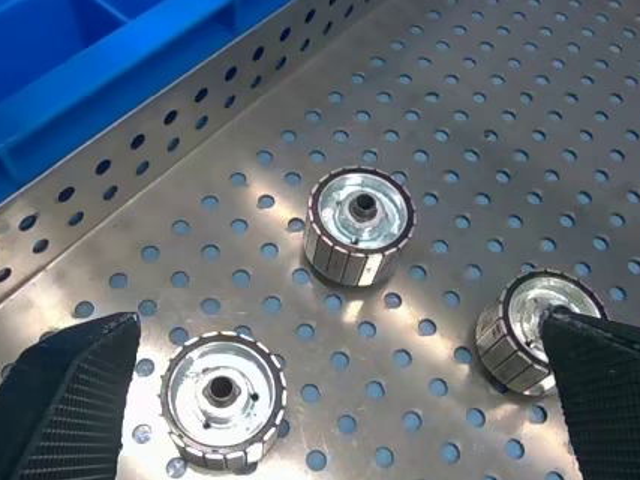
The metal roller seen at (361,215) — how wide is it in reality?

3.7 cm

